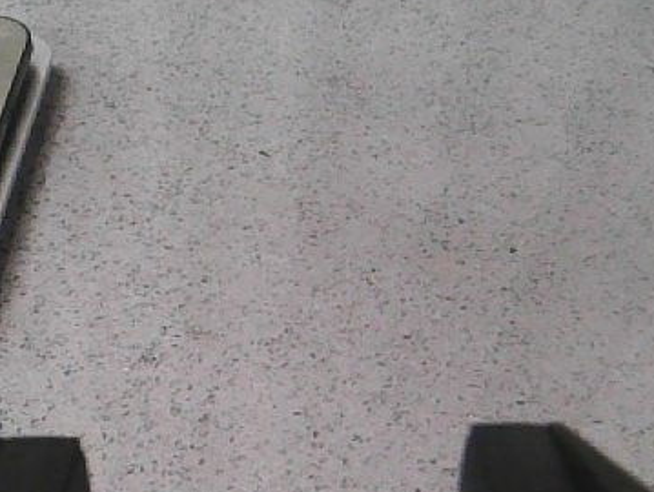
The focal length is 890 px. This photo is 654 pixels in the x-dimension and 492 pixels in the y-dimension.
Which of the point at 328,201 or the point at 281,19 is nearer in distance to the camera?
the point at 328,201

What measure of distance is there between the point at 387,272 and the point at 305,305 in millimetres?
41

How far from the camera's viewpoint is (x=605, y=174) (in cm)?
45.2

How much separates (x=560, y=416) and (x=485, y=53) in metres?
0.24

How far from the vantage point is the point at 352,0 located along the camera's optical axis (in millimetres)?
546

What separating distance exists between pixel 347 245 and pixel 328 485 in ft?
0.39

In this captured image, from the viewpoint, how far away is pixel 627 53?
527mm

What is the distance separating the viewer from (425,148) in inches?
17.87

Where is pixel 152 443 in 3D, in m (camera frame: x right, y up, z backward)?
(-0.064, -0.072, -0.323)

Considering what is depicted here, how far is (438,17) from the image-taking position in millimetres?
540

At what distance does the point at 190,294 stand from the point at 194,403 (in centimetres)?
5.4

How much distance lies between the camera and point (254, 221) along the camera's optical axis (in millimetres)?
407

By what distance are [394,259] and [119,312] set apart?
0.12 metres

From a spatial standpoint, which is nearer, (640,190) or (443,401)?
(443,401)

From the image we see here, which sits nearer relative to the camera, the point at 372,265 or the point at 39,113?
the point at 372,265

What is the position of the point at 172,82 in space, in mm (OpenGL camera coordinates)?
(-83, 87, -475)

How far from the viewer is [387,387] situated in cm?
35.1

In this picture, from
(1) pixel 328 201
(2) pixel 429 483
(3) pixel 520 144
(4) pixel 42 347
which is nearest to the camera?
(2) pixel 429 483

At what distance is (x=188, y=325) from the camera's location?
36.2 centimetres

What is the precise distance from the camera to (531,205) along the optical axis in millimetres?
431

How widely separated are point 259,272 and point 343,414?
3.07 inches

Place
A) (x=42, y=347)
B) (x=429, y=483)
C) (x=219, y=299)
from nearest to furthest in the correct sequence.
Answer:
(x=429, y=483)
(x=42, y=347)
(x=219, y=299)

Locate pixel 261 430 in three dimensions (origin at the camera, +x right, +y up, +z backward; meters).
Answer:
(-0.024, -0.069, -0.331)
